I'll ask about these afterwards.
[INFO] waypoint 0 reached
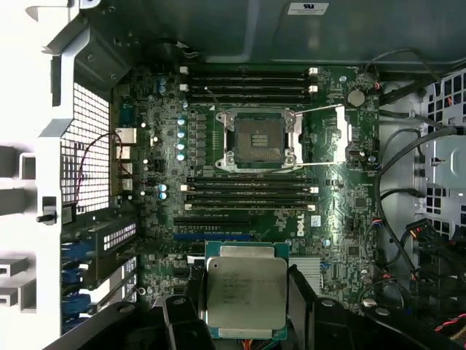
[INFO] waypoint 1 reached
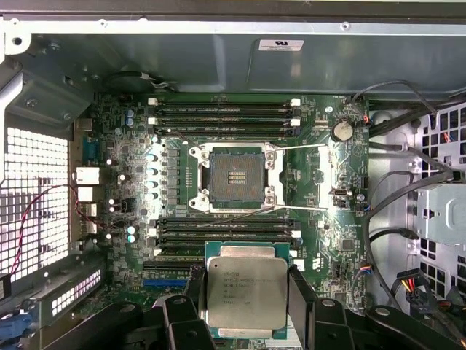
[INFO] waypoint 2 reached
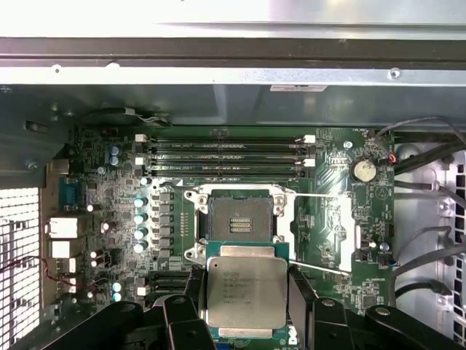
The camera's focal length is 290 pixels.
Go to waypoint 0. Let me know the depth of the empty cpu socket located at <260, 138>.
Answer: 13.4 in.
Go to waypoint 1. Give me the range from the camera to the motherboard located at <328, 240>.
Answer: 12.4 in.
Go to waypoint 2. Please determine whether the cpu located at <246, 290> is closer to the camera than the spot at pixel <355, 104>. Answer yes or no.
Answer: Yes.
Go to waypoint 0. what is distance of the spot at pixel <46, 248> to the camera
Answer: 7.6 in.
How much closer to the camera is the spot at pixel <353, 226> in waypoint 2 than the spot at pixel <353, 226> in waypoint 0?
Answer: 4.8 in.
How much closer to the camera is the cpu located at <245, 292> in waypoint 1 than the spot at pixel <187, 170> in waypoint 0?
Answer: 7.6 in.
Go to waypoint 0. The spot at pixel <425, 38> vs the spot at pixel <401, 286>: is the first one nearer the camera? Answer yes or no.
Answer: Yes.
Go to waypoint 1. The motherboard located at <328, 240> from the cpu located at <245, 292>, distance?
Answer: 7.5 in.
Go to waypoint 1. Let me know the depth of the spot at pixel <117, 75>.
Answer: 10.2 in.
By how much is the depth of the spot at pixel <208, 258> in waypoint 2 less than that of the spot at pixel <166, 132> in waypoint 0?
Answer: 7.5 in.
